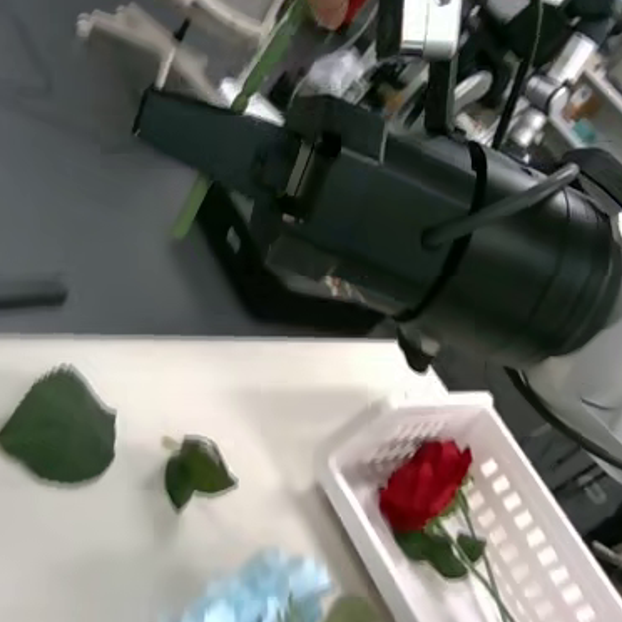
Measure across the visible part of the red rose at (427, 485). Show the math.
True size ≈ 6.2 cm
Endpoints: (407, 464), (447, 506)
Size in pixels = sqrt((447 - 407)^2 + (506 - 464)^2) = 58 px
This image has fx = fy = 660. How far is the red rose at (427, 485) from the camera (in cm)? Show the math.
Depth = focal length * true size / size in pixels = 660 * 6.2 / 58 = 70.6 cm
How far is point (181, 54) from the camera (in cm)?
307.0
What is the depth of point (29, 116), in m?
2.16
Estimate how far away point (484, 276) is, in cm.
26.6
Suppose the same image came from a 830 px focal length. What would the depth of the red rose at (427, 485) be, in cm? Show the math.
Depth = focal length * true size / size in pixels = 830 * 6.2 / 58 = 88.7 cm
